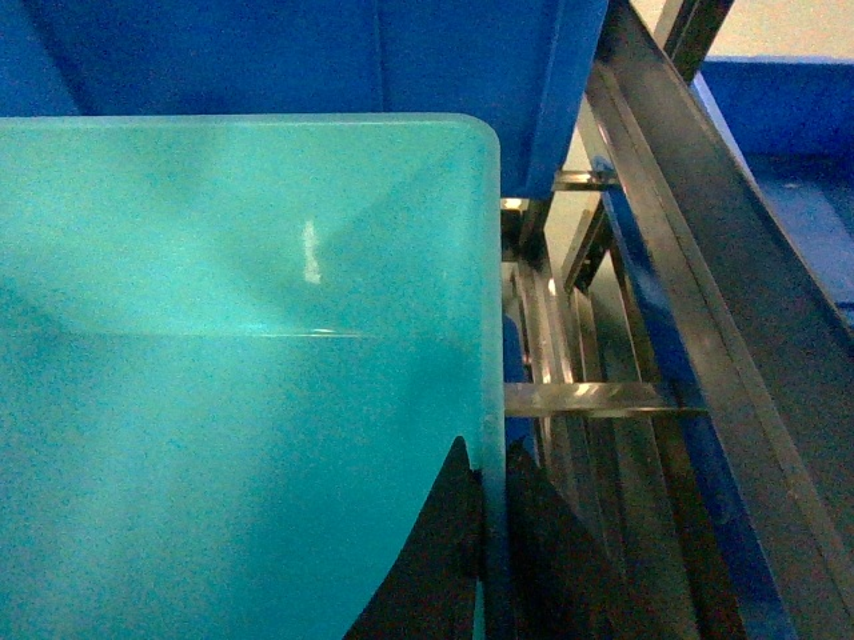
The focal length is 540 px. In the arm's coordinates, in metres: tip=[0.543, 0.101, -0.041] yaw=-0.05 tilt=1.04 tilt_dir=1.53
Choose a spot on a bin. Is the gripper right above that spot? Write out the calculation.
Bin: at (242, 335)
Spot straight below the gripper: (487, 448)
Offset right in the picture ≈ -0.097 m
Offset up in the picture ≈ 0.078 m
Picture right, in the arm's axes = (cos(yaw), sin(yaw)) = (cos(-0.05), sin(-0.05)) = (0.999, -0.050)
Picture up, in the arm's axes = (-sin(yaw), cos(yaw)) = (0.050, 0.999)
Move = offset right × picture right + offset up × picture up = -0.097 × (0.999, -0.050) + 0.078 × (0.050, 0.999) = (-0.093, 0.083) m
Goal = tip + move = (0.543, 0.101) + (-0.093, 0.083) = (0.450, 0.184) m
Length of the move = √((-0.093)² + 0.083²) = 0.125 m
Lined up (within 0.02 m)? 0.125 ≥ 0.02, so no
